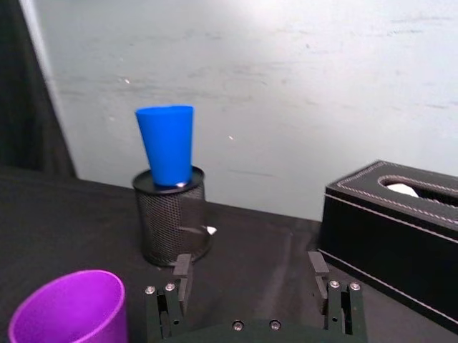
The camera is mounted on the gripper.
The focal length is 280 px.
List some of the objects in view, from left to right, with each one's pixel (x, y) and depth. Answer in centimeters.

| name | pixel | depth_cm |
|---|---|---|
| purple cup | [87, 306] | 20.9 |
| blue cup | [166, 131] | 28.7 |
| black mesh pen holder | [172, 219] | 31.1 |
| black leather tissue box | [393, 227] | 25.4 |

